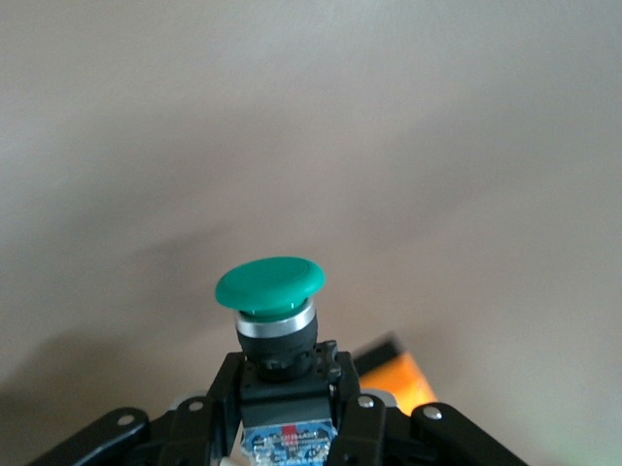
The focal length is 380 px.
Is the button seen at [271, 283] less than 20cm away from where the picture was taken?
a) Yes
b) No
a)
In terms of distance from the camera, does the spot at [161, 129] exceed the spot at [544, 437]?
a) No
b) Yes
a)
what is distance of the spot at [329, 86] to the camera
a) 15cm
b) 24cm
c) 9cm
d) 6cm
b)
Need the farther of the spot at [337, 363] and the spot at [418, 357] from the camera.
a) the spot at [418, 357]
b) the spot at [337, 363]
a)
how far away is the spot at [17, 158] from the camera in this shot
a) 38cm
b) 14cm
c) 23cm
c)
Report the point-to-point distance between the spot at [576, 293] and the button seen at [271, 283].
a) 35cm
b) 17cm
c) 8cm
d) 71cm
a)
